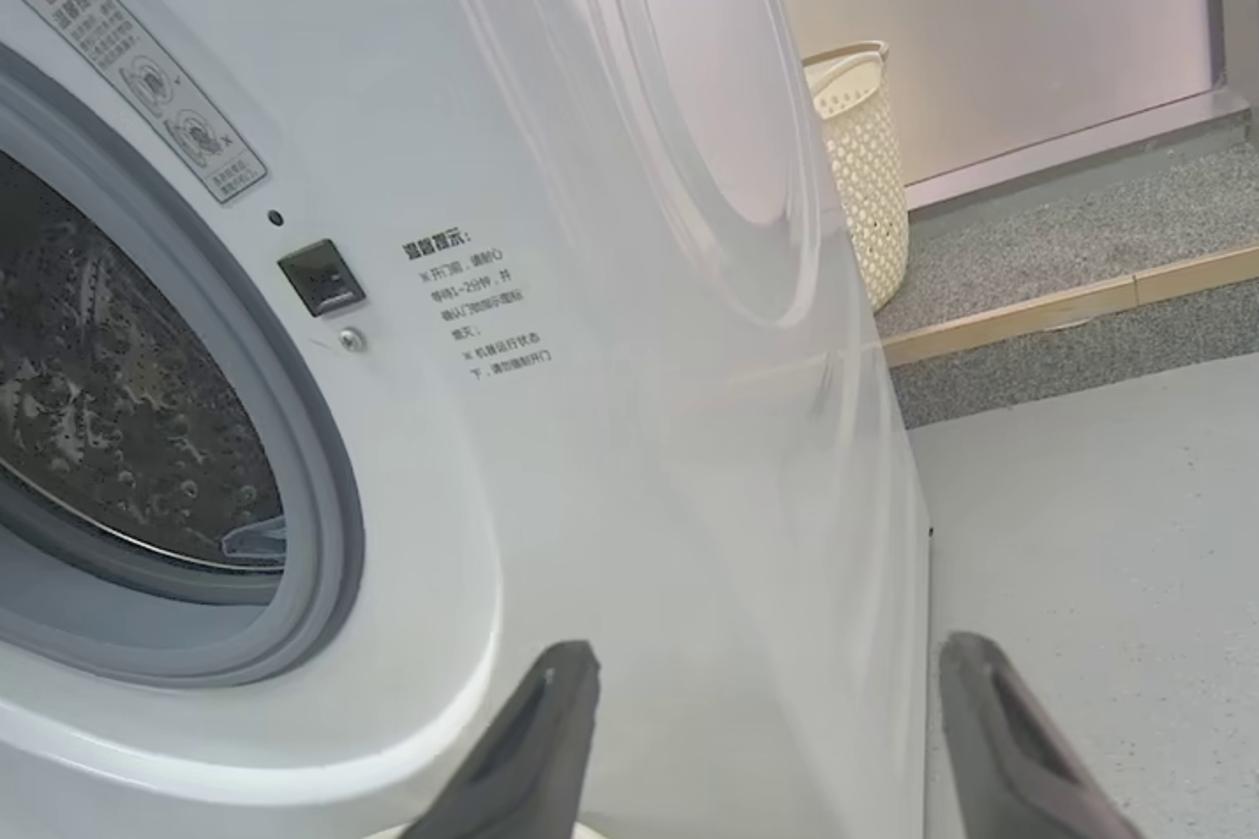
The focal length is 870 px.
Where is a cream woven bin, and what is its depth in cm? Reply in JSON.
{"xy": [847, 69], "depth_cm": 85.9}
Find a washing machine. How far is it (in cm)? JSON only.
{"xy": [267, 351], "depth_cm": 31.9}
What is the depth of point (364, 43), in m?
0.229
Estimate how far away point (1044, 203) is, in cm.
110.1
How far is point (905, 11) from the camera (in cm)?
111.7
